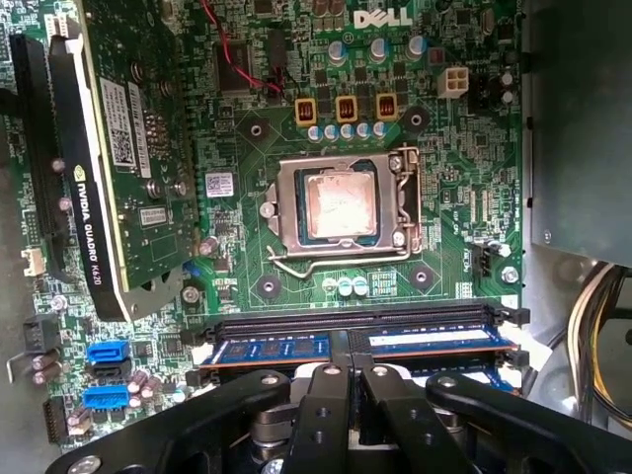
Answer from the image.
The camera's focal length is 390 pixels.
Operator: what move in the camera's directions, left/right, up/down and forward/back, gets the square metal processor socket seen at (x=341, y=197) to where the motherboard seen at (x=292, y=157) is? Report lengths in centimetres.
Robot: Left by 2.3 cm, then up by 1.9 cm, then forward by 0.1 cm.
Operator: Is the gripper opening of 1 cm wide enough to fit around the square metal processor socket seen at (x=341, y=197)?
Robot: No.
